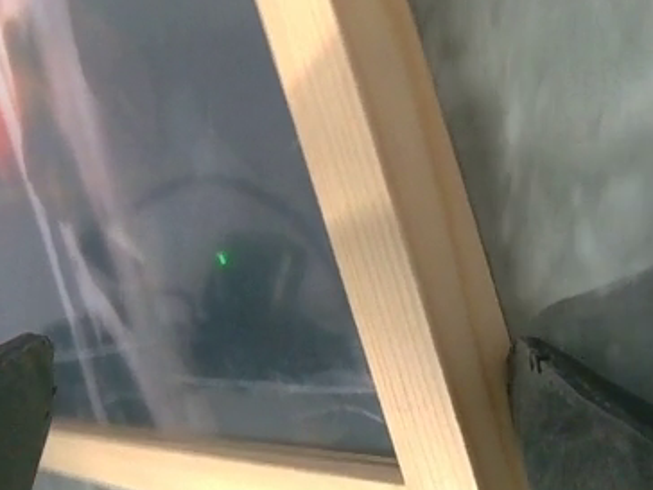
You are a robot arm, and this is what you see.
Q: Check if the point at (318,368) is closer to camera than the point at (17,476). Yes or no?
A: No.
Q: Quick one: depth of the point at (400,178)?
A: About 0.143 meters.
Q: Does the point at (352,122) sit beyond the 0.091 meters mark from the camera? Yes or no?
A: Yes.
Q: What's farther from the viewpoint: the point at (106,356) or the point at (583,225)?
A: The point at (106,356).
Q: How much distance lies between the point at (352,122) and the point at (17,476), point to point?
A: About 0.085 meters.
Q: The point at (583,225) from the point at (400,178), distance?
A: About 0.033 meters.
